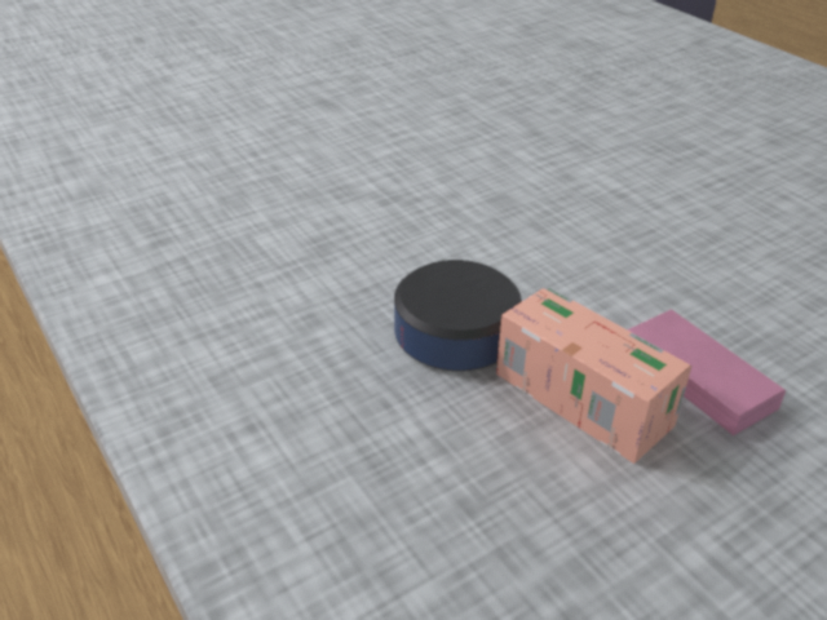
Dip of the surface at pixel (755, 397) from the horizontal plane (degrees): 1°
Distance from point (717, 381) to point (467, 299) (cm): 16.4 cm
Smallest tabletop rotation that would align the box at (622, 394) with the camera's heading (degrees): 45°
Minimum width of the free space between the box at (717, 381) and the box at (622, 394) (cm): 2.4 cm
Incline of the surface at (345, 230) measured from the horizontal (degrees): 0°
